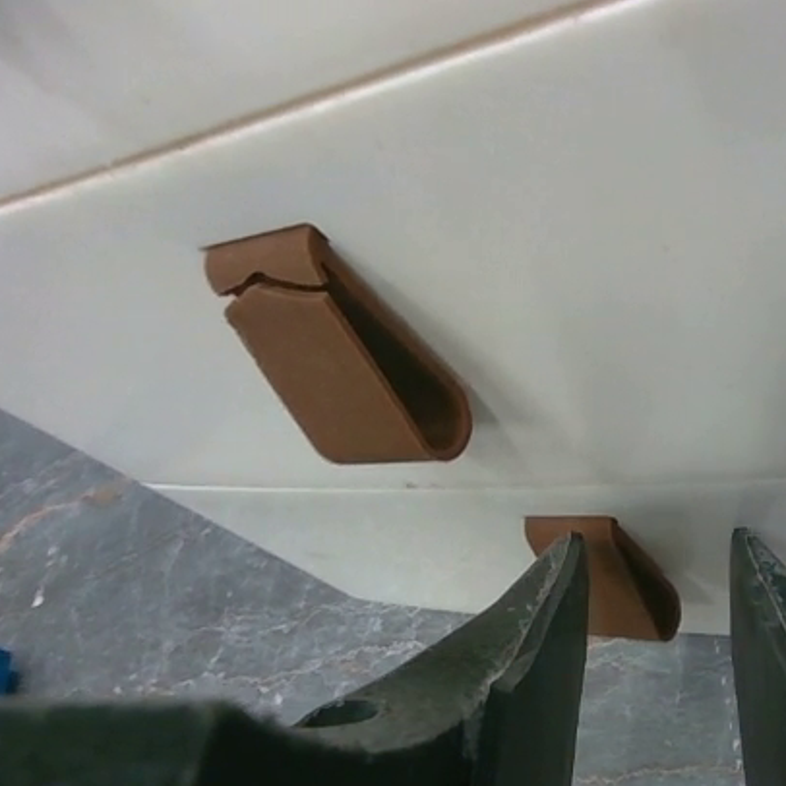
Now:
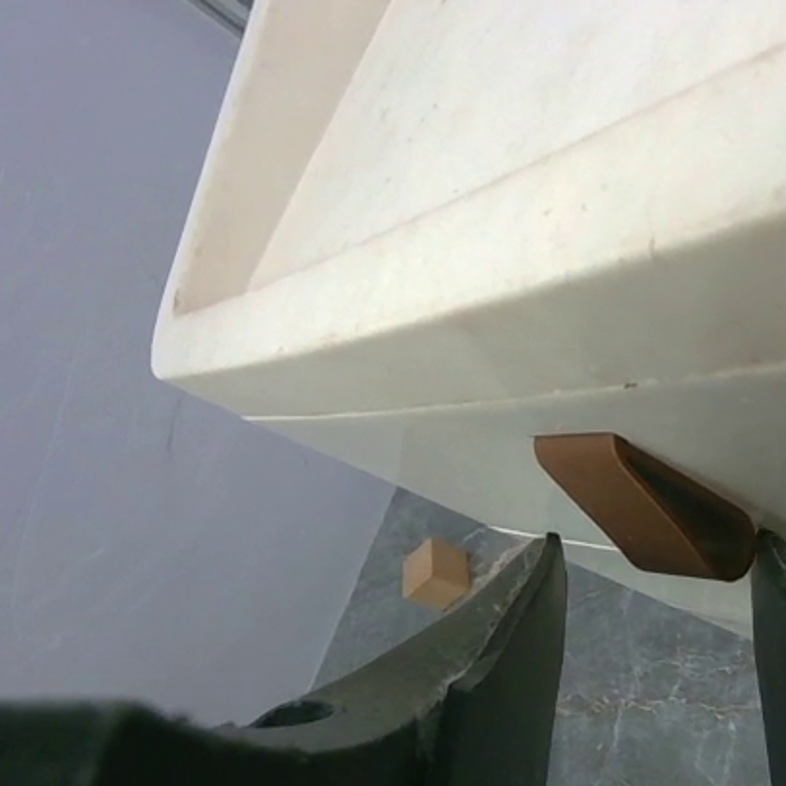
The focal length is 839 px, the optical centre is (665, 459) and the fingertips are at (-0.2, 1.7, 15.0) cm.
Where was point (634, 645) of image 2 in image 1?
[169, 614]
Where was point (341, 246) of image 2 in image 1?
out of view
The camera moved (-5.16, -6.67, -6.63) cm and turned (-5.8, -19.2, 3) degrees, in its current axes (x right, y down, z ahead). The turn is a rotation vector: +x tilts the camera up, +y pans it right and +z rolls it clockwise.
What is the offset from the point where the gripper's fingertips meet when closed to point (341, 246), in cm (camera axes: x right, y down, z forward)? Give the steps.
Match in image 1: out of view, so can't triangulate
Depth by eye: about 17.0 cm
Right of the camera = (x - centre x) * depth / focal length = (341 - 665) * 17.0 / 839 = -6.6 cm
Down from the camera = (y - centre y) * depth / focal length = (246 - 459) * 17.0 / 839 = -4.3 cm
Offset = (right, down, depth) - fingertips = (-6.6, -4.3, 17.0) - (-0.2, 1.7, 15.0) = (-6.4, -6.0, 2.0) cm
Between the fingers? no
